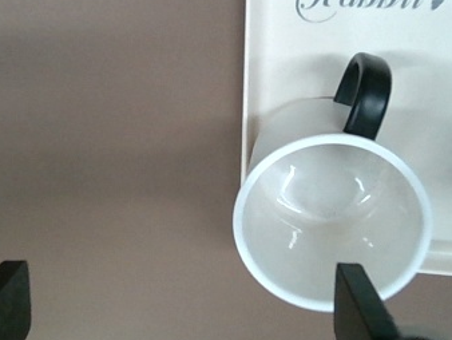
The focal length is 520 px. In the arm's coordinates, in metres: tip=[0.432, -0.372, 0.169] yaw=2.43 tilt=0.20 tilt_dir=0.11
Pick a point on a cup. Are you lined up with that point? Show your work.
Cup: at (333, 221)
Spot straight below the gripper: (236, 125)
Error right in the picture ~ 0.065 m
Error up in the picture ~ -0.063 m
Picture right, in the arm's axes = (cos(yaw), sin(yaw)) = (cos(2.43), sin(2.43)) = (-0.757, 0.653)
Picture up, in the arm's axes = (-sin(yaw), cos(yaw)) = (-0.653, -0.757)
Move = error right * picture right + error up * picture up = 0.065 * (-0.757, 0.653) + (-0.063) * (-0.653, -0.757) = (-0.008, 0.090) m
Target = tip + move = (0.432, -0.372) + (-0.008, 0.090) = (0.424, -0.282) m
Length of the move = sqrt((-0.008)**2 + 0.090**2) = 0.090 m
Lined up (within 0.02 m)? 0.090 >= 0.02, so no
